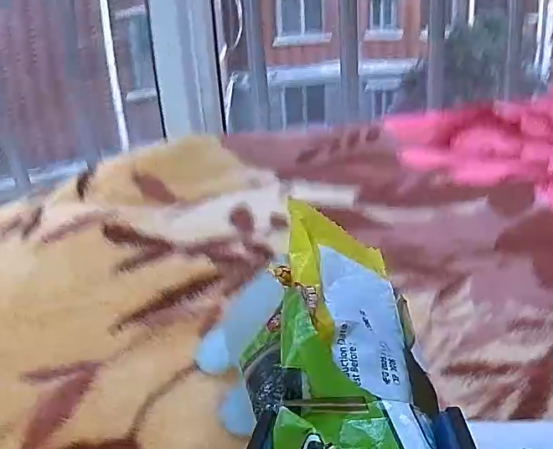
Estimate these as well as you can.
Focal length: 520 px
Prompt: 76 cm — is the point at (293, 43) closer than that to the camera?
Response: yes

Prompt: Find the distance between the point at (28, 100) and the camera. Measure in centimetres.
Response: ~57.7 cm

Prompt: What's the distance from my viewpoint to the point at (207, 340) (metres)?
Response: ~0.279 m

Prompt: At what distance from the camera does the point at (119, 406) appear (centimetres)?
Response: ~24.1 cm

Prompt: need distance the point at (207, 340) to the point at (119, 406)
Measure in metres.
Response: ~0.063 m

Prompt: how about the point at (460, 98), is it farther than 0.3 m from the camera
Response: yes

